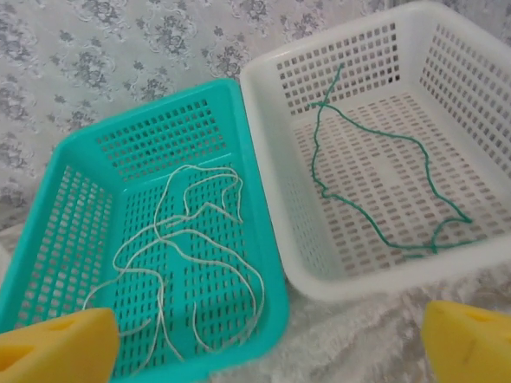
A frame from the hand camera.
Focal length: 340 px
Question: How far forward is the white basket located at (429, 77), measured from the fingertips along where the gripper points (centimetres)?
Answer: 39.4 centimetres

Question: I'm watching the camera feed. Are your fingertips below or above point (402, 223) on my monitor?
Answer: Below

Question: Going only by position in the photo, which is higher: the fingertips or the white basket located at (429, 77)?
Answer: The white basket located at (429, 77)

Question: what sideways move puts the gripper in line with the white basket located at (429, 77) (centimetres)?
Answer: Right 21.6 centimetres

